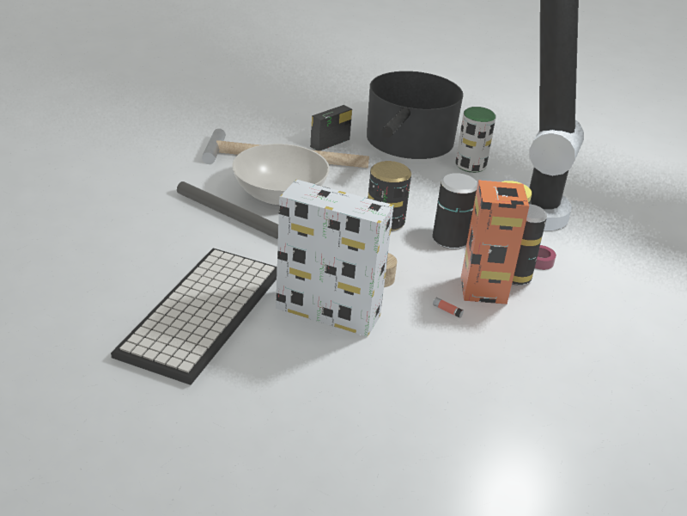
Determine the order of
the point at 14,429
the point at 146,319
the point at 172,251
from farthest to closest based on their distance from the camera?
the point at 172,251, the point at 146,319, the point at 14,429

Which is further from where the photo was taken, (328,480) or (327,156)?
(327,156)

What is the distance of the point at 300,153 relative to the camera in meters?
1.69

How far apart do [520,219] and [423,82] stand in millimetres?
687

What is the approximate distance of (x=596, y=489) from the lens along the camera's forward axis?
1097 millimetres

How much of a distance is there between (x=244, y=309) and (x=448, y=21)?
4.981ft

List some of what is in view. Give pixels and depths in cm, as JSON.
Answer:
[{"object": "keyboard", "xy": [197, 316], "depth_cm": 129.8}, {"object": "battery", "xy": [448, 307], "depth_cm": 137.1}]

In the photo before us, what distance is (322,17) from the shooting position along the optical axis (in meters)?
2.49

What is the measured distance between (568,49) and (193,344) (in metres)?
0.79

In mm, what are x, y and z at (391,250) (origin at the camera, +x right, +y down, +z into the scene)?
(84, -13, 1515)

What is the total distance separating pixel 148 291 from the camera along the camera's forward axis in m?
1.37

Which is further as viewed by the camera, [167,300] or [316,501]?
[167,300]

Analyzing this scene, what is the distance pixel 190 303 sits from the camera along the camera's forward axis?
4.357ft

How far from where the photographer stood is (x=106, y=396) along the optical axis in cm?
117.2

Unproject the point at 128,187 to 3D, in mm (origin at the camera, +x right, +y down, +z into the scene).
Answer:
(-409, -135, 1629)

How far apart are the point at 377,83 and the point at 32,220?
784mm

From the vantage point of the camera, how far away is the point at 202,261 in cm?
142.4

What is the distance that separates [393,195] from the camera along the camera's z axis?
1.52 meters
